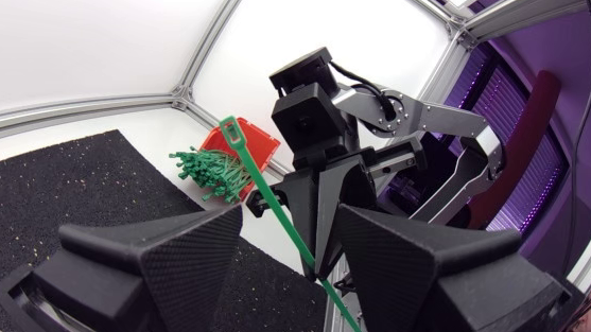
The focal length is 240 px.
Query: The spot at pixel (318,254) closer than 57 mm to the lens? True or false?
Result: false
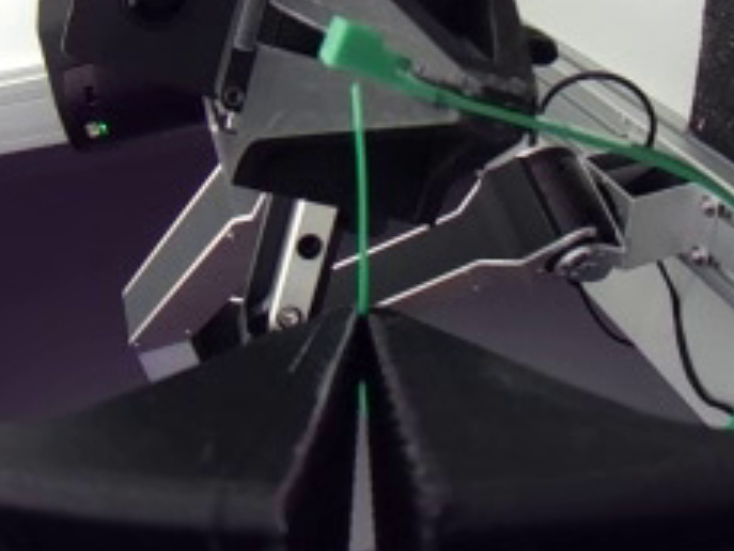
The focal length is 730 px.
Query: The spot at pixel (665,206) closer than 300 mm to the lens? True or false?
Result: false
